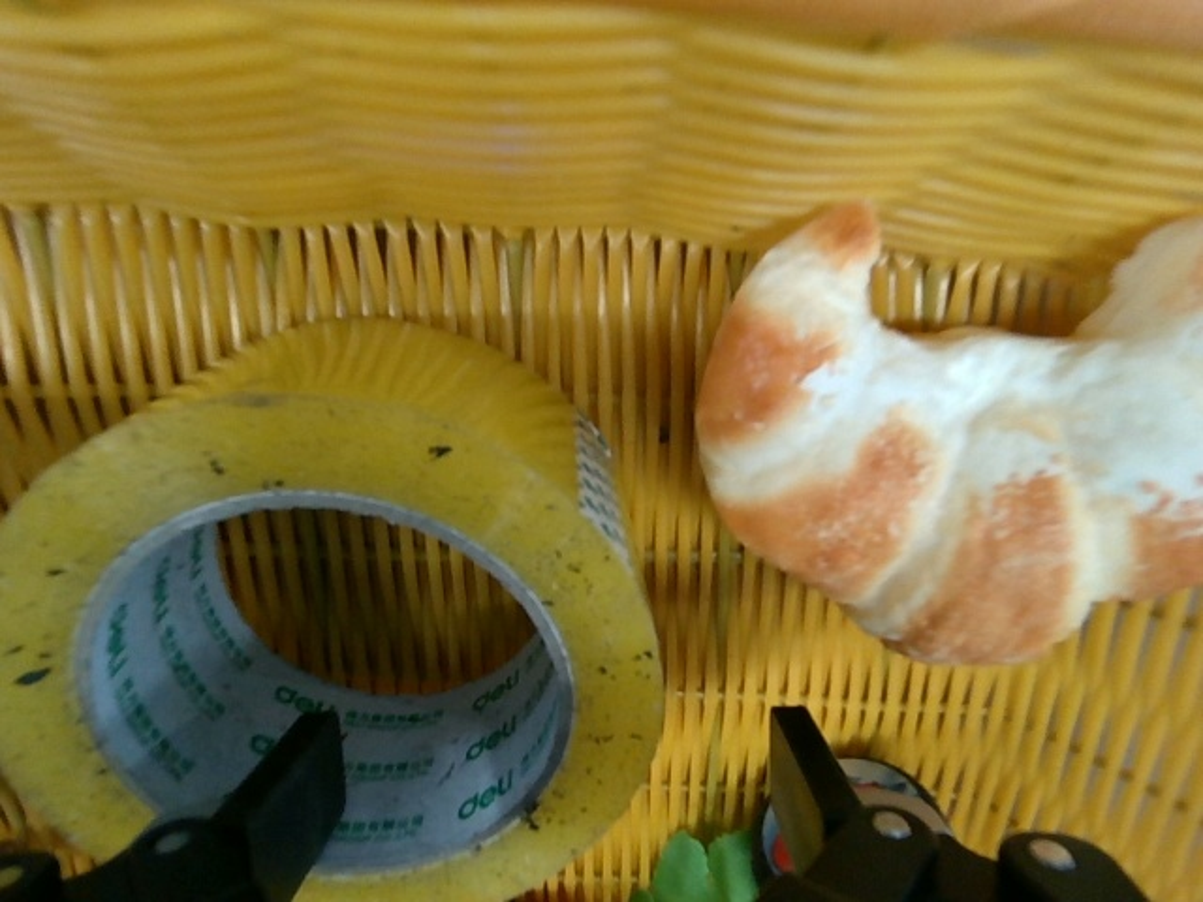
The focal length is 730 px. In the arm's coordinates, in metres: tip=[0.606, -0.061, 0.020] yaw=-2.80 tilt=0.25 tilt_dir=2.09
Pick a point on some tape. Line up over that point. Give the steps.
Tape: at (470, 508)
Spot straight below the gripper: (557, 718)
Offset right in the image ≈ -0.011 m
Offset up in the image ≈ 0.069 m
Image right, in the arm's axes = (cos(yaw), sin(yaw)) = (cos(-2.80), sin(-2.80)) = (-0.942, -0.335)
Image up, in the arm's axes = (-sin(yaw), cos(yaw)) = (0.335, -0.942)
Move = offset right · image right + offset up · image up = -0.011 · (-0.942, -0.335) + 0.069 · (0.335, -0.942) = (0.033, -0.061) m
Goal = tip + move = (0.606, -0.061) + (0.033, -0.061) = (0.639, -0.122) m
Length of the move = √(0.033² + (-0.061)²) = 0.069 m
Lined up before the move (within 0.02 m)? 0.069 ≥ 0.02, so no
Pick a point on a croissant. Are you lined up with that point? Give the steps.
Croissant: at (940, 470)
Spot straight below the gripper: (557, 718)
Offset right in the image ≈ 0.065 m
Offset up in the image ≈ 0.069 m
Image right, in the arm's axes = (cos(yaw), sin(yaw)) = (cos(-2.80), sin(-2.80)) = (-0.942, -0.335)
Image up, in the arm's axes = (-sin(yaw), cos(yaw)) = (0.335, -0.942)
Move = offset right · image right + offset up · image up = 0.065 · (-0.942, -0.335) + 0.069 · (0.335, -0.942) = (-0.038, -0.087) m
Goal = tip + move = (0.606, -0.061) + (-0.038, -0.087) = (0.568, -0.148) m
Length of the move = √((-0.038)² + (-0.087)²) = 0.095 m
Lined up (within 0.02 m)? 0.095 ≥ 0.02, so no
